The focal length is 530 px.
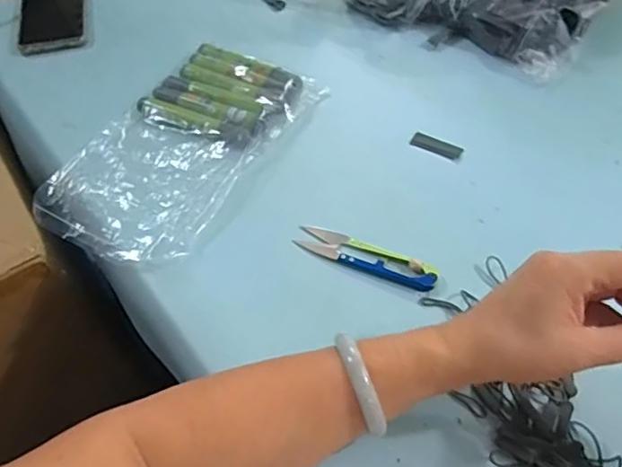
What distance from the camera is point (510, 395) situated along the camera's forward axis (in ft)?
1.189

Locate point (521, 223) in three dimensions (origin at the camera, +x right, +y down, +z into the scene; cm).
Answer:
(17.9, -0.9, 45.4)

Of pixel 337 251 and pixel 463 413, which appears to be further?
pixel 337 251

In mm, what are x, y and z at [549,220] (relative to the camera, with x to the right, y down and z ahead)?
(203, -11, 454)

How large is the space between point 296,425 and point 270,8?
527 millimetres

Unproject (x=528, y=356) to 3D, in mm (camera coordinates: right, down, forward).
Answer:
(121, 69, 298)

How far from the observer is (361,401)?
0.317 meters

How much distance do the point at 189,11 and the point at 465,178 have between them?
400 millimetres

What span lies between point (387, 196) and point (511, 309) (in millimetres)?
200

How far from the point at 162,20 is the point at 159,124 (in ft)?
0.627

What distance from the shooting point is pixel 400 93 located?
1.844ft

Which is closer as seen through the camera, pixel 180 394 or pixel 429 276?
pixel 180 394

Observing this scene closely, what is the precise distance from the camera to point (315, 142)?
1.705 feet

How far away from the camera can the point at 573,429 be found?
0.353m

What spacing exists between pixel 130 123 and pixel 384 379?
36.6cm

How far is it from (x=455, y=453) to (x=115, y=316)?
38.5 centimetres

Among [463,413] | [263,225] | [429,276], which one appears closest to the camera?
[463,413]

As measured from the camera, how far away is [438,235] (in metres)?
0.453

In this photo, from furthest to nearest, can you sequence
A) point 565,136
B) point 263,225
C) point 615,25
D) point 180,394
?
point 615,25, point 565,136, point 263,225, point 180,394

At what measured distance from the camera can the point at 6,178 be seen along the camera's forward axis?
0.526 m

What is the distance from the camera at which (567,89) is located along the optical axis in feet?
1.808

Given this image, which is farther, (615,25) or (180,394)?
(615,25)

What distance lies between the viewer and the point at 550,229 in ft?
1.472
